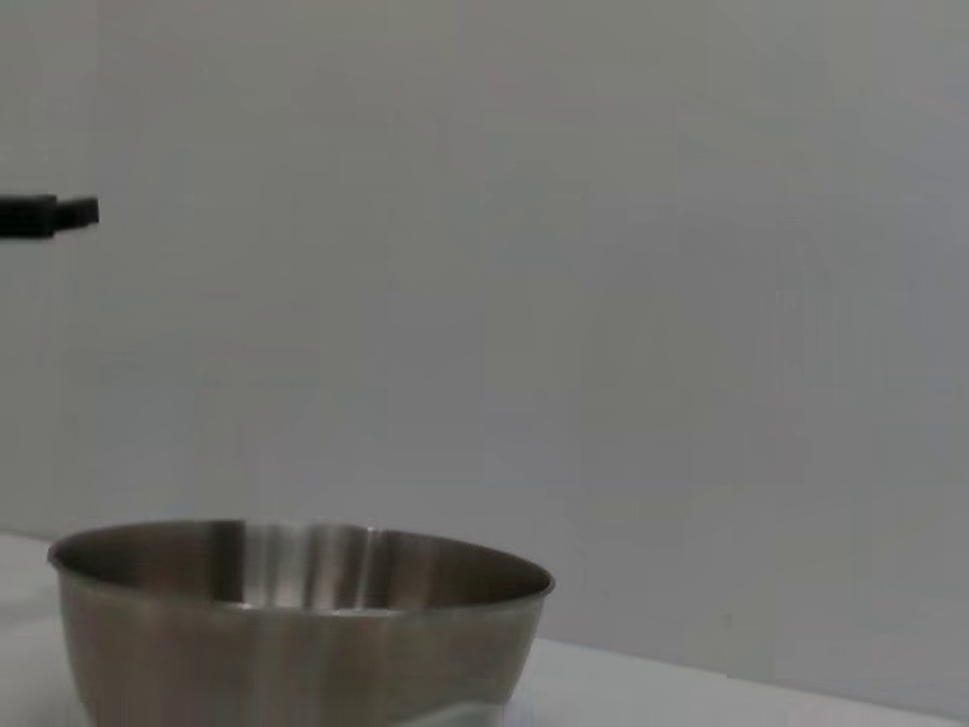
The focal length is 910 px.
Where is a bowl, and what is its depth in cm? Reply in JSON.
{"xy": [203, 624], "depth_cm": 32.9}
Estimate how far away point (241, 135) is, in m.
0.76
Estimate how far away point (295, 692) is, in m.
0.34
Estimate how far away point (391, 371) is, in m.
0.71
